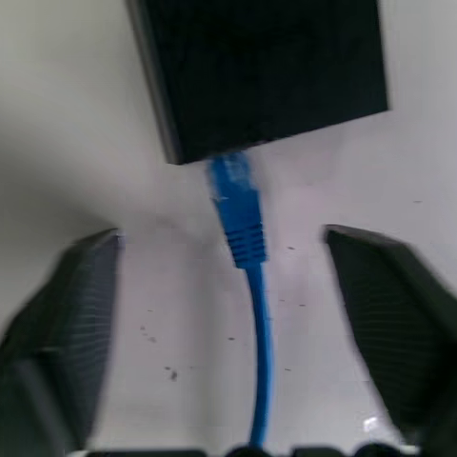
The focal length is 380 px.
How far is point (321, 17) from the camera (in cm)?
7.8
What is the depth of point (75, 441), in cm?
7.4
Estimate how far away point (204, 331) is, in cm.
11.4
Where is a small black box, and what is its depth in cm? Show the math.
Location: (263, 68)
Opposite edges: (147, 84), (380, 26)
Apparent span = sqrt((380 - 147)^2 + (84 - 26)^2) = 240 px
Physical span ≈ 5.2 cm
Distance = focal length * physical span / apparent span = 380 * 5.2 / 240 = 8.2 cm
